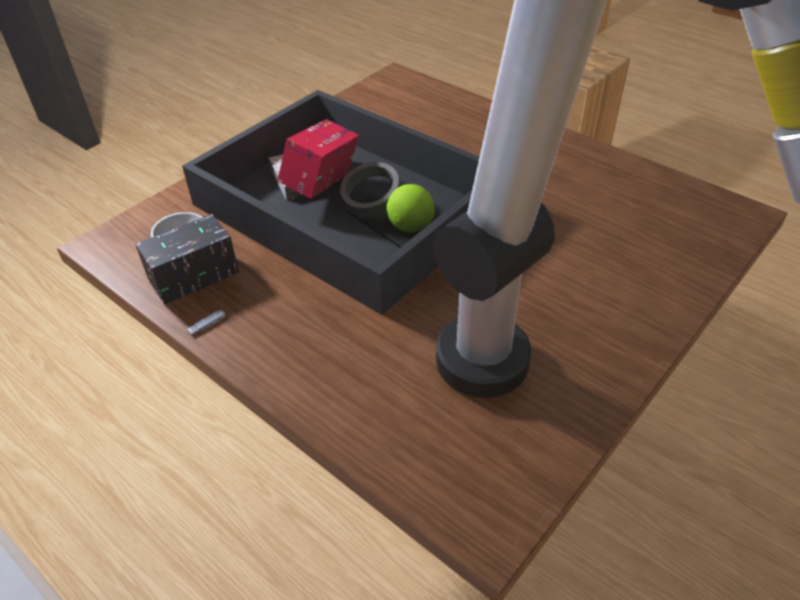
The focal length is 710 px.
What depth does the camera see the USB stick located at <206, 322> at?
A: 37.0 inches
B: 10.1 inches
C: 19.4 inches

A

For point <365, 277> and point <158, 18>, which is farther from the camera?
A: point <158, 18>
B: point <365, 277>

A

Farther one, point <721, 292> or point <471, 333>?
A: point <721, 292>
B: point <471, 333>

A

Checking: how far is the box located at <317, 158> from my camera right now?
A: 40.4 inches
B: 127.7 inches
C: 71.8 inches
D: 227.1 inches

A

